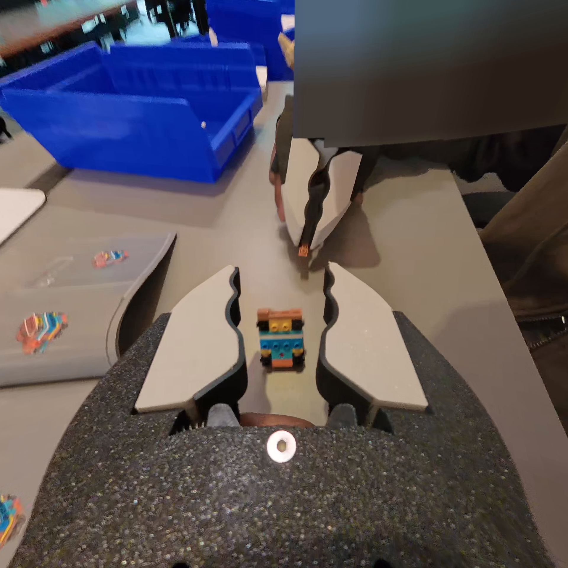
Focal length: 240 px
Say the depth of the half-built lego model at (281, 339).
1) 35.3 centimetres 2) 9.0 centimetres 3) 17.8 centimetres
3

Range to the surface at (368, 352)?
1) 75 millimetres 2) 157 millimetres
1

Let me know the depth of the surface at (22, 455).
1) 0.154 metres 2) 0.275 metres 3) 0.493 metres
1

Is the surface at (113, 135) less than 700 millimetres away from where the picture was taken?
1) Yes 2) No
1

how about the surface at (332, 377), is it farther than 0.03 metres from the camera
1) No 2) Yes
2

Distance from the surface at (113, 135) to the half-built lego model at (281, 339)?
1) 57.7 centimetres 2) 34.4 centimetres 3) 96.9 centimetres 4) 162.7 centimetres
2

